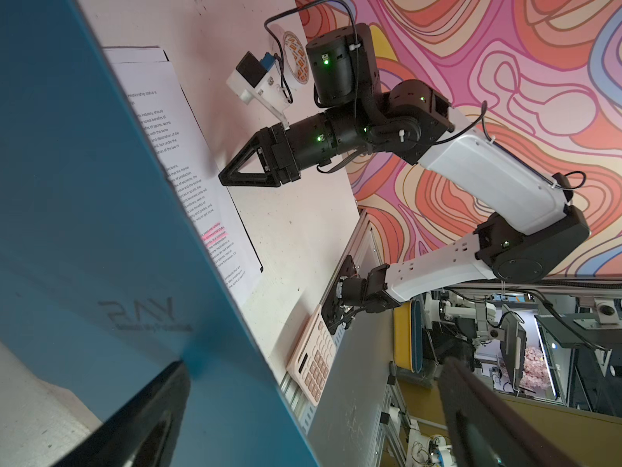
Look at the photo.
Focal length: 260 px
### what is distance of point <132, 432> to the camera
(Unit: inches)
roughly 2.6 in

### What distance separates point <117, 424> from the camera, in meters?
roughly 0.066 m

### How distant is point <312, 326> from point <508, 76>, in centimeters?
roughly 62.4 cm

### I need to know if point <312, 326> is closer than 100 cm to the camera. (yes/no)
yes

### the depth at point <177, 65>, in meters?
roughly 0.323 m

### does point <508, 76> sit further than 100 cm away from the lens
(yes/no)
no

